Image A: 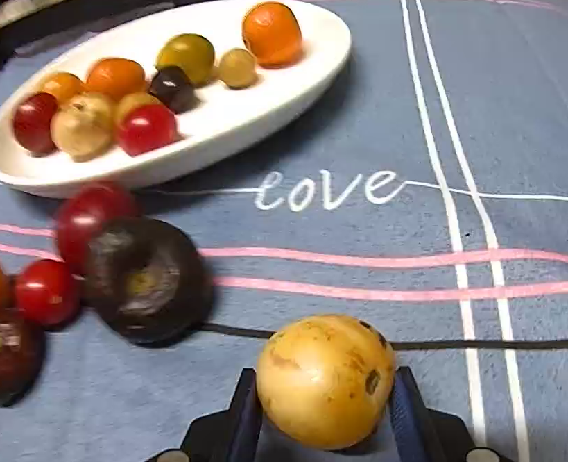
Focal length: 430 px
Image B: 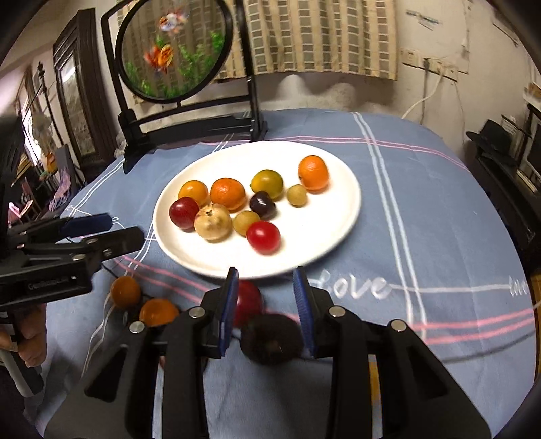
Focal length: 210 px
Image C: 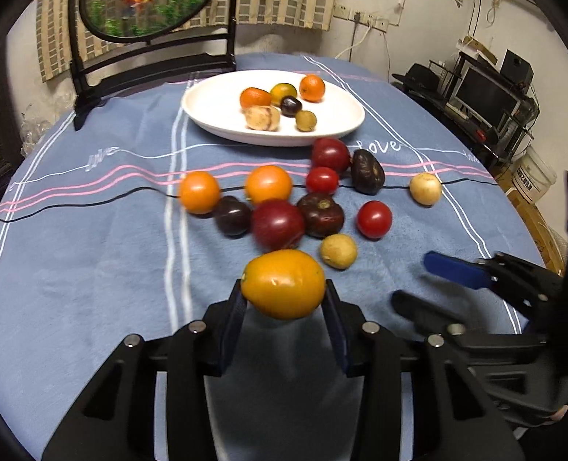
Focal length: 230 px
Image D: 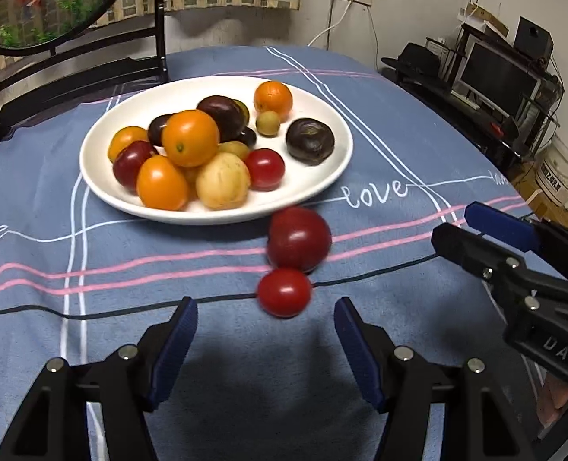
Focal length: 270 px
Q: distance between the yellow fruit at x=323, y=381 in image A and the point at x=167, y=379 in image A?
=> about 7.0 cm
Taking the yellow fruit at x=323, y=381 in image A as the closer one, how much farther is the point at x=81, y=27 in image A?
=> about 38.5 cm
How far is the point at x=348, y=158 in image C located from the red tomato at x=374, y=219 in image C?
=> about 7.3 cm
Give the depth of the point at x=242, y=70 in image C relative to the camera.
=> about 40.1 cm
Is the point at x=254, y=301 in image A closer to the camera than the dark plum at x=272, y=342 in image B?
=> nope
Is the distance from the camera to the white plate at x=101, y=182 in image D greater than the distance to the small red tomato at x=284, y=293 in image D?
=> yep
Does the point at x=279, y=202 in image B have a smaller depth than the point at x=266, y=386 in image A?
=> nope
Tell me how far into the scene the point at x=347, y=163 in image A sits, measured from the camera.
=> about 20.0 cm
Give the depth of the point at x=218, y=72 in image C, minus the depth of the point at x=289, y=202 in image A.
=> 21.4 cm
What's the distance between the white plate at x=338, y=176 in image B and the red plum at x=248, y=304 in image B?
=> about 19.6 cm
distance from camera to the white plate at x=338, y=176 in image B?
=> about 25.8 cm
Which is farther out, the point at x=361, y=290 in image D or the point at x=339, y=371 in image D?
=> the point at x=361, y=290 in image D
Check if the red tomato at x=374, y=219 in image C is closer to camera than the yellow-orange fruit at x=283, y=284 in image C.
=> nope
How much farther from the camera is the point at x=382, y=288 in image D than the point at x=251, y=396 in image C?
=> 6.6 cm
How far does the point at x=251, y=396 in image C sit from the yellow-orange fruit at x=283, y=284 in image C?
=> about 7.8 cm
